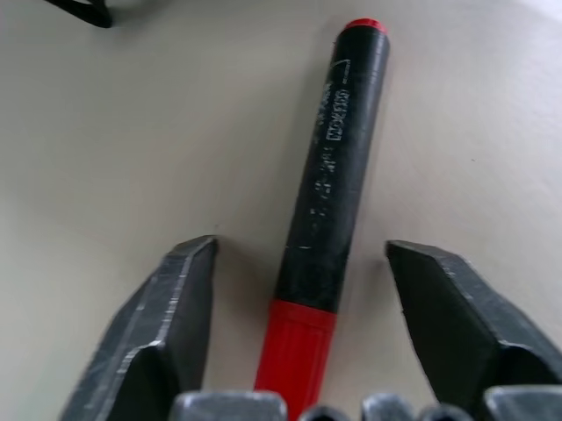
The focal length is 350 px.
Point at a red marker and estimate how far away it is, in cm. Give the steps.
Position in the image: (329, 192)
Endpoints: (294, 212), (355, 224)
Apparent span = sqrt((355 - 294)^2 + (224 - 212)^2) = 62 px
True span: about 1.7 cm
Distance from the camera = focal length * true span / apparent span = 350 * 1.7 / 62 = 9.6 cm
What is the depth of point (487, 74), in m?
0.117
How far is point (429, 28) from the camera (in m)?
0.121
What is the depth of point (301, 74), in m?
0.118
